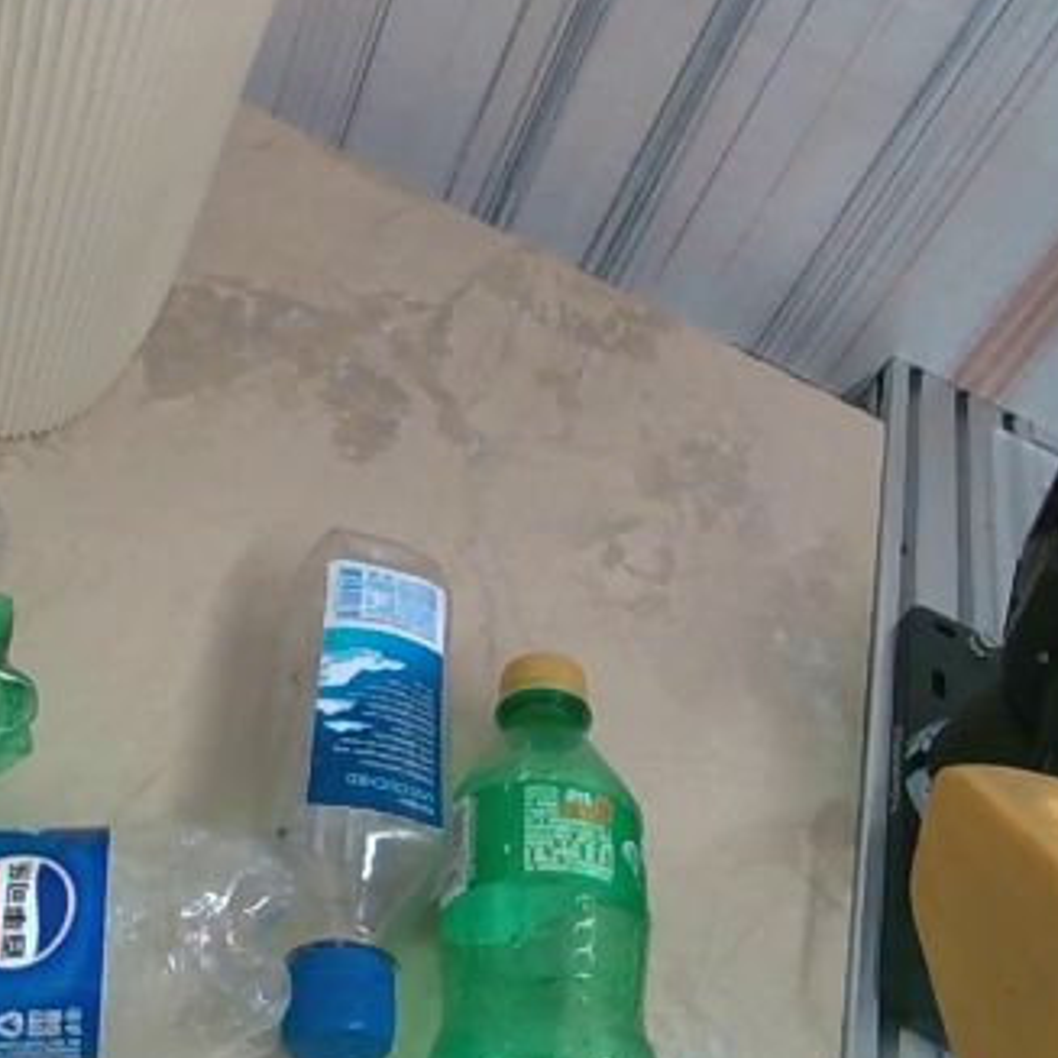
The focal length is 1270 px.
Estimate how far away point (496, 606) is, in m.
0.496
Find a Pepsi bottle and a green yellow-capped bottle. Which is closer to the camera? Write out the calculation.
Pepsi bottle: pixel (88, 946), depth ≈ 29.4 cm
Green yellow-capped bottle: pixel (541, 930), depth ≈ 34.3 cm
Compare the depths: 29.4 < 34.3
Closer to the camera: Pepsi bottle
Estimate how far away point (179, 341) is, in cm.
55.1
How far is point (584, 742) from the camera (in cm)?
40.1
